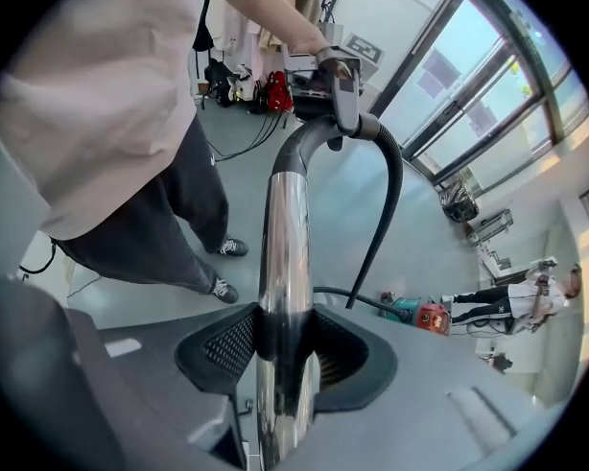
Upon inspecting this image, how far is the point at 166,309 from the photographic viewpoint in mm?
612

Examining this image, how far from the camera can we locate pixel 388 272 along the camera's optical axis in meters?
1.079

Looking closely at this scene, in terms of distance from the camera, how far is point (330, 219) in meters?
1.088

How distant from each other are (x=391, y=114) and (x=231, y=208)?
2184mm

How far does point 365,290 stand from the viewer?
38.25 inches

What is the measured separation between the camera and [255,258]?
0.848 m

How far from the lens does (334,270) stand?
96.0 cm

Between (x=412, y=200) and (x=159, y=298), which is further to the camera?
(x=412, y=200)

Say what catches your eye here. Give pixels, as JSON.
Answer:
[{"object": "chrome tube", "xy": [284, 252]}]

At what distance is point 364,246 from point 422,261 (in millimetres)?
838

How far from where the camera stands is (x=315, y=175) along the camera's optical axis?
1.194 meters

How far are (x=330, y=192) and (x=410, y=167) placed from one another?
177.9 cm

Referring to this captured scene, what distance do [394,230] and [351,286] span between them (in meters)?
0.751

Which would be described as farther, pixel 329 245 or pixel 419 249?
pixel 419 249

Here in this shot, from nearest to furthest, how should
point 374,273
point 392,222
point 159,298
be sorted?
1. point 159,298
2. point 374,273
3. point 392,222

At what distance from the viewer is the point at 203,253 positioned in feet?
2.530

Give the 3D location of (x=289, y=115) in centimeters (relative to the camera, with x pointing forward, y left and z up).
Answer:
(142.1, 4.9, 140.4)

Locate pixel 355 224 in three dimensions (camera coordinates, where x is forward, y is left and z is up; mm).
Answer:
(1137, -494, 85)
